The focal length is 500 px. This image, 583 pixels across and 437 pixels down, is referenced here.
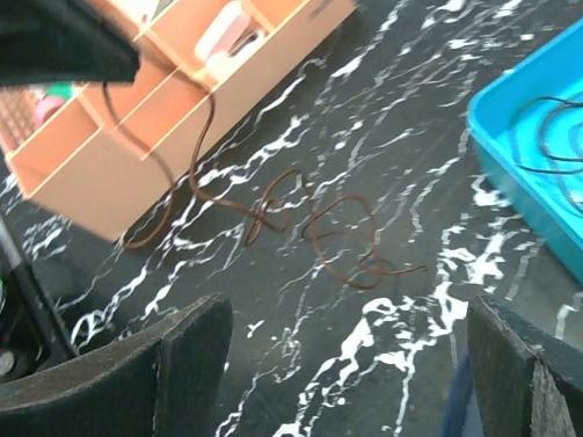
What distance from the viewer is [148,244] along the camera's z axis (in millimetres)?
477

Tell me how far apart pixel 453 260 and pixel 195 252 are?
0.22 metres

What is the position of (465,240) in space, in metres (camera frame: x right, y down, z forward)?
(0.120, 0.015, 0.332)

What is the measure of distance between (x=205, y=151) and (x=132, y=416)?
1.374 feet

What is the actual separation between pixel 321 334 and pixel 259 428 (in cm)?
7.6

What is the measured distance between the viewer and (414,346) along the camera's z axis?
317mm

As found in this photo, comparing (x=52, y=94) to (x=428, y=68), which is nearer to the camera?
(x=428, y=68)

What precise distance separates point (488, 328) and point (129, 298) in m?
0.39

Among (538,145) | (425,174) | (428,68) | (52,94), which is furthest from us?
(52,94)

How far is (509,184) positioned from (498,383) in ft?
0.74

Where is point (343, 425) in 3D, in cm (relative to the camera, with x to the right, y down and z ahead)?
(3.4, 13.4, 31.5)

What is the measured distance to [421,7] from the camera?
1.482 feet

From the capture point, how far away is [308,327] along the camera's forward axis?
1.181ft

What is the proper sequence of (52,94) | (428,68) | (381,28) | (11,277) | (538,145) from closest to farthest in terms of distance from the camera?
(538,145)
(428,68)
(381,28)
(11,277)
(52,94)

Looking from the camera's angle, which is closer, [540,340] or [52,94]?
[540,340]

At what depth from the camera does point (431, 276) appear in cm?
33.2

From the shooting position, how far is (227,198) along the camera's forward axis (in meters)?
0.46

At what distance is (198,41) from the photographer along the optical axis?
489 mm

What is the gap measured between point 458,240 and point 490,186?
0.154 ft

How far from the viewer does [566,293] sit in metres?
0.28

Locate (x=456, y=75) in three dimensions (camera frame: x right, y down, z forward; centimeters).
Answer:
(13.4, -11.6, 39.8)

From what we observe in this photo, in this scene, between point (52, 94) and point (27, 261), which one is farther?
point (52, 94)

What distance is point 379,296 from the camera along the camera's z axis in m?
0.34
